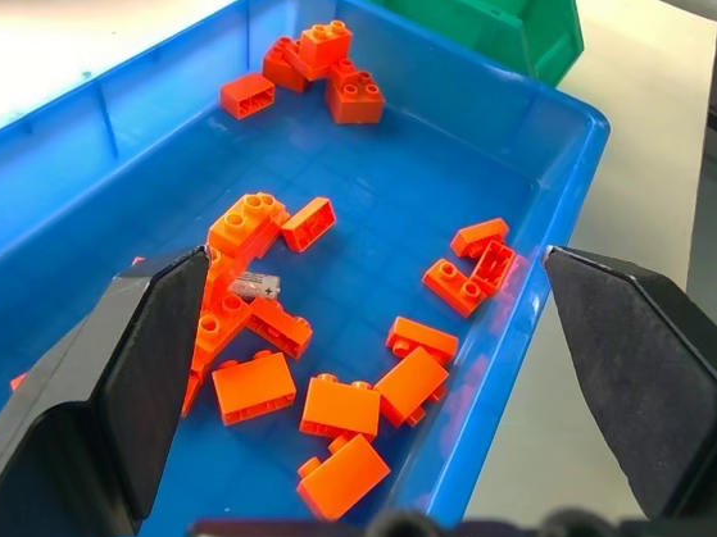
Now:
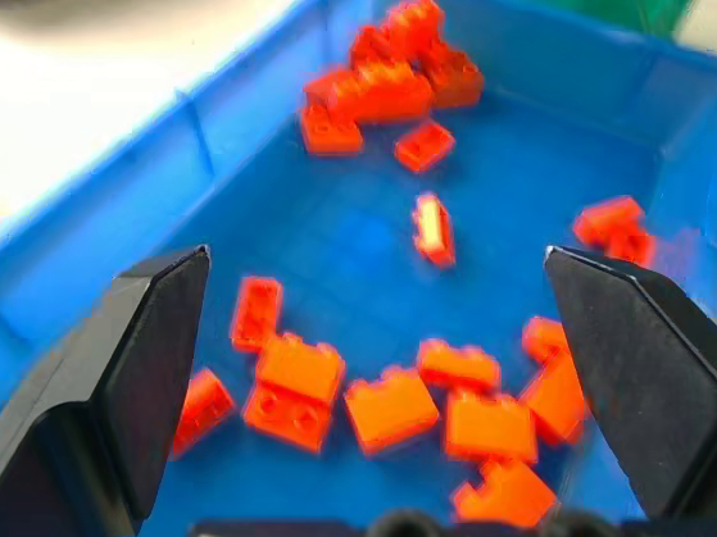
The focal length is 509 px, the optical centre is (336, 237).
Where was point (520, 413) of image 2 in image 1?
[370, 397]
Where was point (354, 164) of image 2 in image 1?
[258, 163]
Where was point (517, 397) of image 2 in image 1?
[373, 384]
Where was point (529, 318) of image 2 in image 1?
[395, 317]
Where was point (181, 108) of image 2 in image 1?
[87, 87]
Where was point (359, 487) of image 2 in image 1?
[217, 456]
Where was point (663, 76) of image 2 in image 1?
[539, 115]
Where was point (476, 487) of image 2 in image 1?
[324, 460]
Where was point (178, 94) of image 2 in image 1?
[86, 74]
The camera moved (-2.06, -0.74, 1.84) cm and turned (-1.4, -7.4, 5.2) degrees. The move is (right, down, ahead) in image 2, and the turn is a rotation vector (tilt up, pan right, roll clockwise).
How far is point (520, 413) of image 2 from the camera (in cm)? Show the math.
Match in image 1: (370, 397)
Lens distortion: small
With the camera's turn undone = (370, 397) rotated by (1.4, 7.4, -5.2) degrees = (450, 380)
Parallax in x = 450 - 520 = -70 px
Pixels from centre = 450 - 336 = 114 px
Depth = (focal length × move right - pixels from centre × move ahead) / parallax = (509 × (-2.06) - 114 × 1.84) / (-70) = (-1048.54 - 209.76) / (-70) = -1258.3 / (-70) = 18.0 cm
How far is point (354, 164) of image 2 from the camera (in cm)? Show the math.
Match in image 1: (258, 163)
Lens distortion: small
With the camera's turn undone = (258, 163) rotated by (1.4, 7.4, -5.2) degrees = (317, 156)
Parallax in x = 317 - 354 = -37 px
Pixels from centre = 317 - 336 = -19 px
Depth = (focal length × move right - pixels from centre × move ahead) / parallax = (509 × (-2.06) - (-19) × 1.84) / (-37) = (-1048.54 - (-34.96)) / (-37) = -1013.58 / (-37) = 27.4 cm
